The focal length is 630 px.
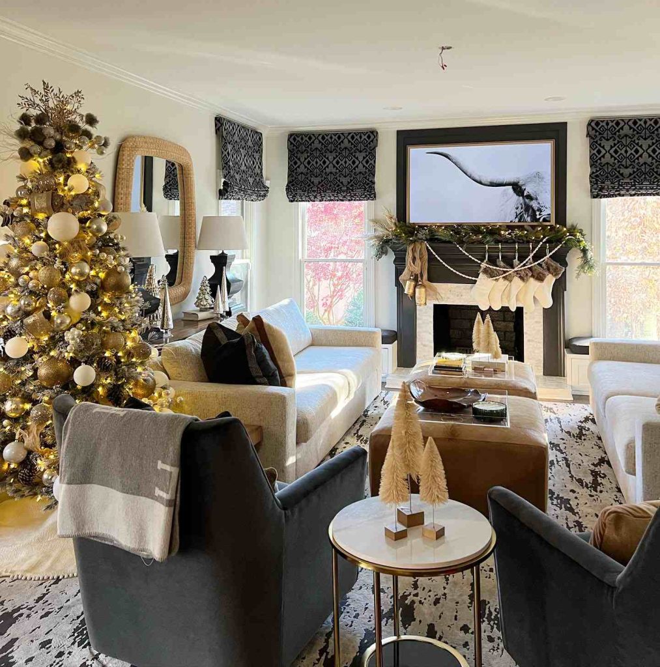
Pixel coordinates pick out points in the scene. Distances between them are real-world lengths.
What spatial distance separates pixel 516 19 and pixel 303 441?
8.20ft

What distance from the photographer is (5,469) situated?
3.09 meters

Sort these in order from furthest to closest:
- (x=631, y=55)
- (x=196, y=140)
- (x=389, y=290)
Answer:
(x=389, y=290) → (x=196, y=140) → (x=631, y=55)

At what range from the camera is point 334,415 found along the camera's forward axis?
420cm

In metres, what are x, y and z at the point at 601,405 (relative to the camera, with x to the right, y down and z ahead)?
(1.73, 0.46, 4.06)

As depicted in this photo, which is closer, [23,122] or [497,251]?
[23,122]

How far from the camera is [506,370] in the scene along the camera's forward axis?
4.43 meters

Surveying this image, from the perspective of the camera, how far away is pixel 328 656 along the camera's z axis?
2078 mm

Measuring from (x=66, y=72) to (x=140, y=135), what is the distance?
0.74 meters

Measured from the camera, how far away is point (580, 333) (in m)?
6.07

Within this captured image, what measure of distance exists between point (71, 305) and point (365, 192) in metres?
3.92

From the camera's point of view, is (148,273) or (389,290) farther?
(389,290)

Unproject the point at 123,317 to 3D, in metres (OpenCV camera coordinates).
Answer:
(-1.05, -0.08, 3.23)

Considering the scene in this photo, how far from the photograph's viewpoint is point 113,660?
2090 mm

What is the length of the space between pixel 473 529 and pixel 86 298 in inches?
82.8

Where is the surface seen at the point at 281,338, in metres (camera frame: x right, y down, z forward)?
(-0.29, 0.03, 3.83)

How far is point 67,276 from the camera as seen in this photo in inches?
119

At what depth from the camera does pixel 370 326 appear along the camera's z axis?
263 inches

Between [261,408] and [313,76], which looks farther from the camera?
[313,76]

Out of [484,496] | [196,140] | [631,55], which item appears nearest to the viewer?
[484,496]

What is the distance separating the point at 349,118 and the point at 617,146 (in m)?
2.45

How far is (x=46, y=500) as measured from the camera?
3143 mm

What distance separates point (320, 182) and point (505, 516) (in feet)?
16.8
